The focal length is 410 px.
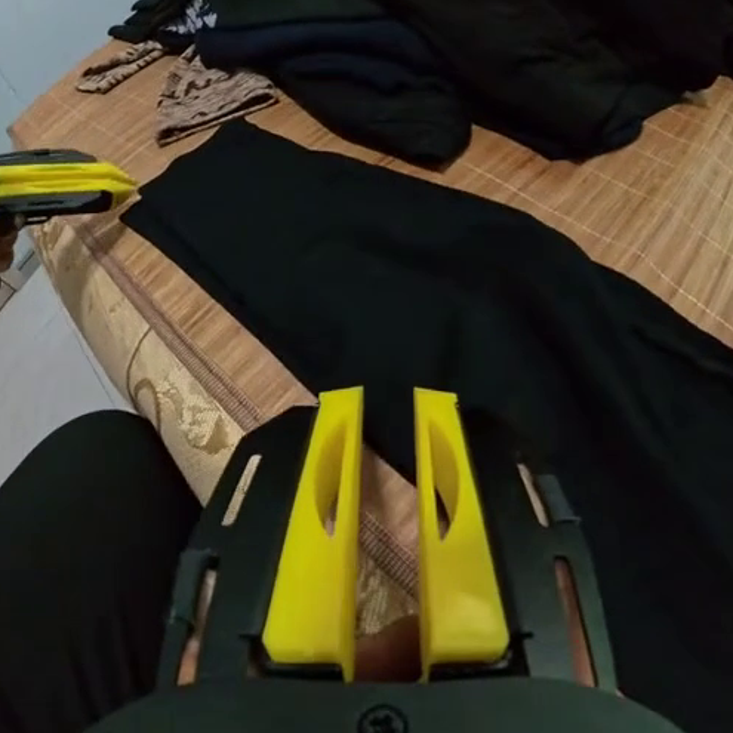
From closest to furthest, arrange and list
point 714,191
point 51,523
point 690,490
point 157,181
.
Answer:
point 690,490
point 51,523
point 714,191
point 157,181

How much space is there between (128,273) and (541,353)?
41.6 centimetres

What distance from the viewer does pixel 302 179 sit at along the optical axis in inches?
16.11

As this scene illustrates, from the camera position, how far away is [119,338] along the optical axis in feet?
1.269

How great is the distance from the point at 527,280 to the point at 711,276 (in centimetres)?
19.6

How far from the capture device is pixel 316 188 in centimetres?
39.9

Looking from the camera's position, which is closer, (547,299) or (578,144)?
(547,299)

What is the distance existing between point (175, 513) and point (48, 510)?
0.383ft

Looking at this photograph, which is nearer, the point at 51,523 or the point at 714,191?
the point at 51,523

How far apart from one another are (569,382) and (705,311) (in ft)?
0.553

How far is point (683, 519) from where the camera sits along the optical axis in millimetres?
210

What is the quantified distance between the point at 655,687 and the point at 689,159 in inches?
21.16

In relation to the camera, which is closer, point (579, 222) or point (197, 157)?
point (579, 222)

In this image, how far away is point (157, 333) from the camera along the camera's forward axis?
36.4 cm

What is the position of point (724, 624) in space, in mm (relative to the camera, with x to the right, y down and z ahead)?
(235, 162, 169)

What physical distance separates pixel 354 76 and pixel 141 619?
59.0 centimetres

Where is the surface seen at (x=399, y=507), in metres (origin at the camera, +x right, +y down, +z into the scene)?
(0.021, 0.092, 0.259)

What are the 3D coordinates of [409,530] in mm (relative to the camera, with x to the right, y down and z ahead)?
(28, 107, 253)

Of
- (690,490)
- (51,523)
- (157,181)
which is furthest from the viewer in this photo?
(157,181)

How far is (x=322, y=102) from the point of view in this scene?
446 mm

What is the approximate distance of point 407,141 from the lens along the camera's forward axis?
0.392m

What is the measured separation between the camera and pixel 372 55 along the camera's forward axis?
1.381 ft

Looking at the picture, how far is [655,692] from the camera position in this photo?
166 millimetres
